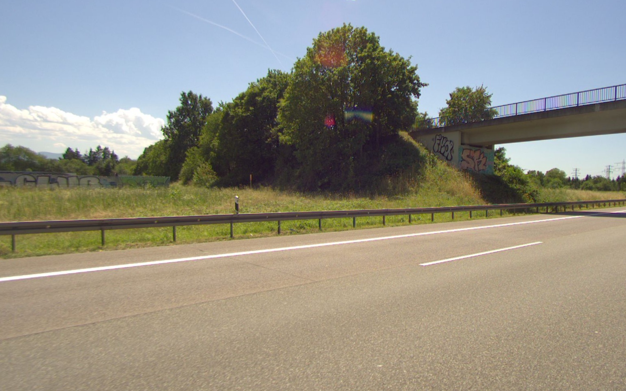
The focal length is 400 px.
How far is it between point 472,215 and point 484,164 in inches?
700

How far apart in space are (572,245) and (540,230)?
14.4 feet

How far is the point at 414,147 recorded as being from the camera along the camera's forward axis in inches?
1544

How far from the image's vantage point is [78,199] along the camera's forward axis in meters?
22.0

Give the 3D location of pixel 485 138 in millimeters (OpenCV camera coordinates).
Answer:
(16252, -5173, 37340)

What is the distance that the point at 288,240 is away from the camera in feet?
40.9

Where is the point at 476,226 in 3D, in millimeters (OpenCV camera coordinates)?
(6828, 1267, 16620)

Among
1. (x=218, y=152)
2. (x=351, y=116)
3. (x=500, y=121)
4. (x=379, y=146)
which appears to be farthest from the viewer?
(x=218, y=152)

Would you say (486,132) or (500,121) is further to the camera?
(486,132)

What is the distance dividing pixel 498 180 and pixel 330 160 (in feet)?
53.8

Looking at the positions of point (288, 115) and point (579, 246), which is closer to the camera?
point (579, 246)

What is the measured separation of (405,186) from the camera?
33527 mm

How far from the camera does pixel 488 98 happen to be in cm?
4866

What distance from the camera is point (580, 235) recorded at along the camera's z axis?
43.5ft

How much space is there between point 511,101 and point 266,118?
115 feet

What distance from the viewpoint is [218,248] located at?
418 inches

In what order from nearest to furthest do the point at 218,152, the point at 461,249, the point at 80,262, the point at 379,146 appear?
the point at 80,262 < the point at 461,249 < the point at 379,146 < the point at 218,152

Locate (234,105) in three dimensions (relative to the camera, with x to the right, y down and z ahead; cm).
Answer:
(-1093, -1215, 5663)

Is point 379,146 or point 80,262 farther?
point 379,146

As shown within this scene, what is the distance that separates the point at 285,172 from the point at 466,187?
71.6ft

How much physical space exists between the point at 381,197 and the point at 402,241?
19606 mm

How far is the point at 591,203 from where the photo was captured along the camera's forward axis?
1494 inches

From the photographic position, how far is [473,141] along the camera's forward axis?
129 feet
